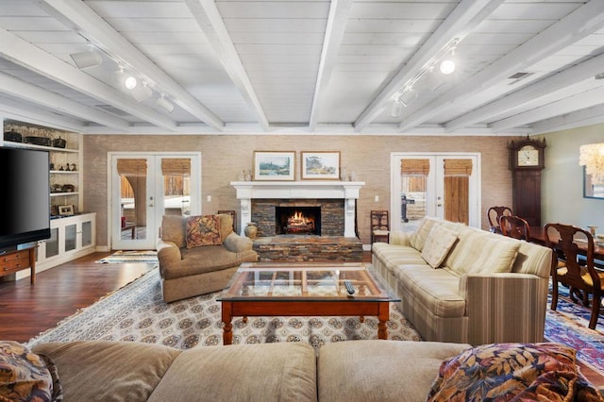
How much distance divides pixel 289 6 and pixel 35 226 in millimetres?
3444

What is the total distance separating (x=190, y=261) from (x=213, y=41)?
232 centimetres

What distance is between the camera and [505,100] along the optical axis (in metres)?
4.13

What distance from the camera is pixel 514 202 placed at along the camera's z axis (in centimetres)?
609

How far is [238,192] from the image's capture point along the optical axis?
588 cm

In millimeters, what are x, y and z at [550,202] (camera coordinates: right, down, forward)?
(4627, 26, 5715)

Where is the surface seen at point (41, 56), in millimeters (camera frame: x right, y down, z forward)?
(-2307, -1285, 2725)

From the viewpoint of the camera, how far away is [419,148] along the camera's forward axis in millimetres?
6133

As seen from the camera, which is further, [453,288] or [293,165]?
[293,165]

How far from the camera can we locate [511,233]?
401 cm

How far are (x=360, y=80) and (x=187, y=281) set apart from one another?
2987 millimetres

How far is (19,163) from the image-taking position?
3.09 m

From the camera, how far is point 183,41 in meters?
2.54

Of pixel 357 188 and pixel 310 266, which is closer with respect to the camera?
pixel 310 266

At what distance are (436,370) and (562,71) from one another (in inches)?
139

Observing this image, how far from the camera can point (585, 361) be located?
7.52ft

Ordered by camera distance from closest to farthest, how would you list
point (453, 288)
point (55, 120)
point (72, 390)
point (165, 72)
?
point (72, 390)
point (453, 288)
point (165, 72)
point (55, 120)

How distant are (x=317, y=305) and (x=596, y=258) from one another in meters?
2.59

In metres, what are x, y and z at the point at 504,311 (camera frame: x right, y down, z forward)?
(1.54, 0.84, 2.33)

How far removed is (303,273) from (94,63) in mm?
2517

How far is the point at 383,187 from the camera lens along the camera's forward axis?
615 centimetres

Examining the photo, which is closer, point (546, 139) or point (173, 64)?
point (173, 64)

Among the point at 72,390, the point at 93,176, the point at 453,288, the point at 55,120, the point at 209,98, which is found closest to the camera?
the point at 72,390
